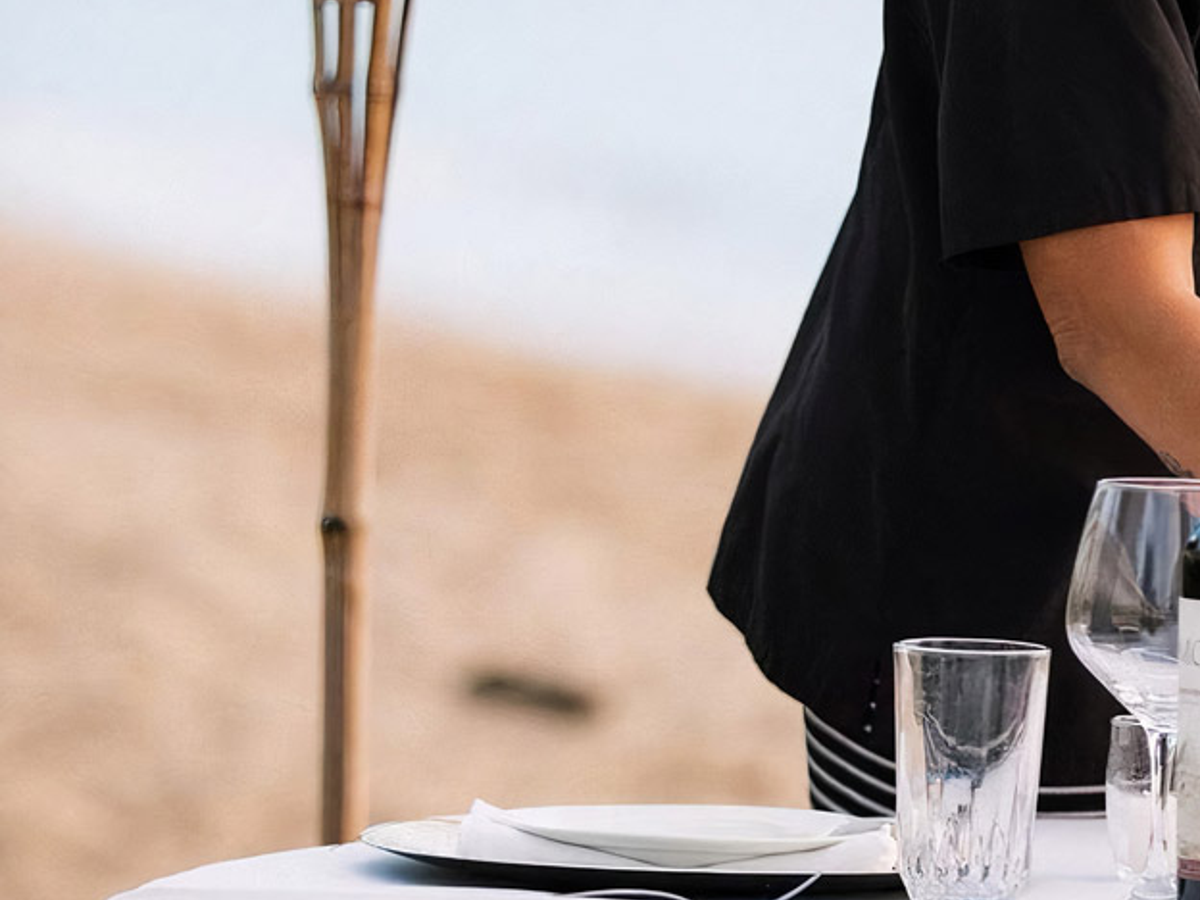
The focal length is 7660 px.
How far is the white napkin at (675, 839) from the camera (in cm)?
381.7
